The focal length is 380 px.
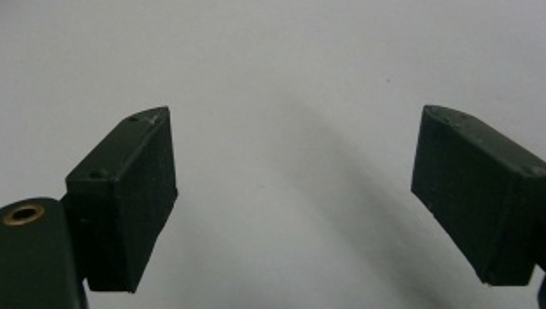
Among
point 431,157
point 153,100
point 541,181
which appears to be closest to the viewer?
point 541,181

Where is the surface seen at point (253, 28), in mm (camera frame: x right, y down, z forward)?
(-9, -61, 183)

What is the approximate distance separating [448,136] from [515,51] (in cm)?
8.1

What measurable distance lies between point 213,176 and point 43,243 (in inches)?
3.72

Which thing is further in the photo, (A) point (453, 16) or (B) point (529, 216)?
(A) point (453, 16)

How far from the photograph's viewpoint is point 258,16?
186 millimetres

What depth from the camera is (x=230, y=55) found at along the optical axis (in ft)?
0.591

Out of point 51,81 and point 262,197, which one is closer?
point 262,197

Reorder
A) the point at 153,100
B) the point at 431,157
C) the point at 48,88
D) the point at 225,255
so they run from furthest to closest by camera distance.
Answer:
the point at 48,88 > the point at 153,100 > the point at 225,255 > the point at 431,157

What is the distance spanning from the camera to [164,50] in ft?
0.636

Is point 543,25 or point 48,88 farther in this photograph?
point 48,88

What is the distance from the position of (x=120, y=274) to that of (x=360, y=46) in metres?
0.131

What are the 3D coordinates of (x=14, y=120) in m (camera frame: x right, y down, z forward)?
(-0.141, -0.019, 0.204)

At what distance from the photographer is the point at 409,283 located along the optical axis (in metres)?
0.122

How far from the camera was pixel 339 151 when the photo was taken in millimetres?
146

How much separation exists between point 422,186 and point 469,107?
0.055 meters

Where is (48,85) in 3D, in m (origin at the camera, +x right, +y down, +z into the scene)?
(-0.125, -0.039, 0.208)

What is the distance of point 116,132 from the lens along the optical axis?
0.289ft

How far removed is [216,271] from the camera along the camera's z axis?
0.460ft

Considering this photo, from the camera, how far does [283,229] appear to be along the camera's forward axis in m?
0.140

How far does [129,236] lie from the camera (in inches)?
2.95

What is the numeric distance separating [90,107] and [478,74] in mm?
178

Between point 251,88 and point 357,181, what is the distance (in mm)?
63
